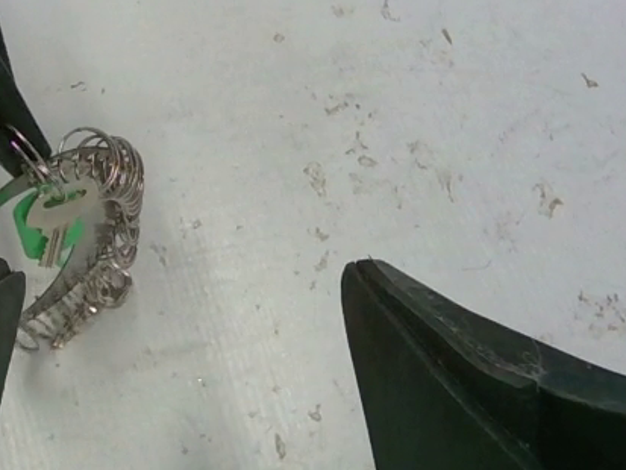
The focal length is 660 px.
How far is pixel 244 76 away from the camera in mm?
401

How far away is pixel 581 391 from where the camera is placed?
0.262 ft

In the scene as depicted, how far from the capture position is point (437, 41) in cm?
43.6

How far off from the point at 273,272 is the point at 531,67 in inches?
8.61

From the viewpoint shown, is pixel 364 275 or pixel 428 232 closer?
pixel 364 275

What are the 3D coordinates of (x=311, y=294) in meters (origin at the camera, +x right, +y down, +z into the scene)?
(-0.002, 0.031, 0.358)

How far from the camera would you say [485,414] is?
0.086 metres

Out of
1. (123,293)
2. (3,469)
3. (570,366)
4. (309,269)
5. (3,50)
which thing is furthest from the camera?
(309,269)

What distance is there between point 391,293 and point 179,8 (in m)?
0.344

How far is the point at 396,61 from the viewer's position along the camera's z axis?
16.74 inches

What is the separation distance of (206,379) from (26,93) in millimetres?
201

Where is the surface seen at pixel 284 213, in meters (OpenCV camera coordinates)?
(-0.017, -0.013, 0.372)

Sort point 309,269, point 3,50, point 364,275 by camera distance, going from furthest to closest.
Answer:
point 309,269
point 3,50
point 364,275

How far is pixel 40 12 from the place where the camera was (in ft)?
1.287

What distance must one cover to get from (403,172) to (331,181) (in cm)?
4.4

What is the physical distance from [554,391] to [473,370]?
0.040ft

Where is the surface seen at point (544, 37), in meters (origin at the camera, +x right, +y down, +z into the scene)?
(0.148, -0.129, 0.452)

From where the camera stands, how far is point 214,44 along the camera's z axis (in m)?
0.406

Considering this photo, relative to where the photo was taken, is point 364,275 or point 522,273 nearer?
point 364,275

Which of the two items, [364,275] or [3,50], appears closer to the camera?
[364,275]

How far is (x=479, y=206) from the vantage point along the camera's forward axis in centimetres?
39.6

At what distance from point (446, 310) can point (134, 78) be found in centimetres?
32.1

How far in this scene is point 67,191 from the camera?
205mm
